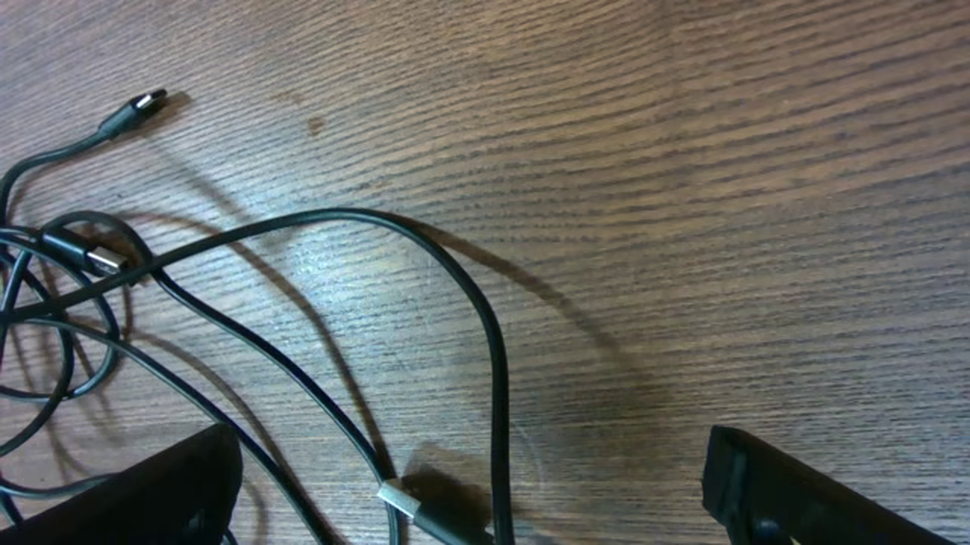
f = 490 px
TCP correction for the small plug seen at (146, 105)	10.8 cm to the left / 5.5 cm up
TCP to the small plug seen at (146, 105) along tool axis	9.2 cm
